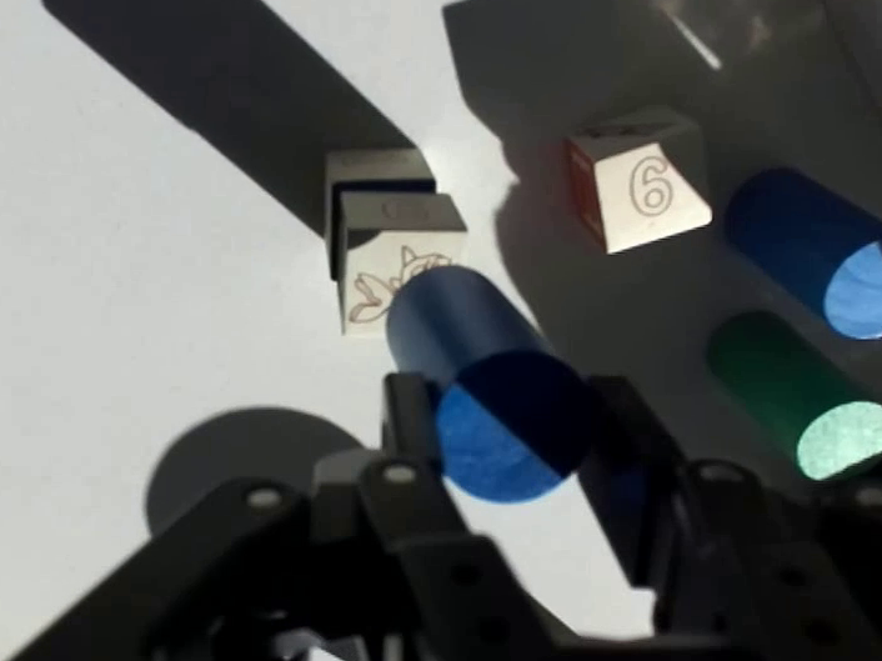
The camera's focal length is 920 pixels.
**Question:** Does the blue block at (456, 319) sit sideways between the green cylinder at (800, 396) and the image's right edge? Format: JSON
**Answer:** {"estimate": "no"}

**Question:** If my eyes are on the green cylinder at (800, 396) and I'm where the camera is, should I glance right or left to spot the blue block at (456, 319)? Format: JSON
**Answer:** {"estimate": "left"}

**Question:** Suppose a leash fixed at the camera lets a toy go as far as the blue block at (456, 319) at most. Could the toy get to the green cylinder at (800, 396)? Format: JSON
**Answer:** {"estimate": "no"}

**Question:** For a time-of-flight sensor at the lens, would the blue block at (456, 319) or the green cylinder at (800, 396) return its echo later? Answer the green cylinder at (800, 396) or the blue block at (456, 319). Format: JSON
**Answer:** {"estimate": "the green cylinder"}

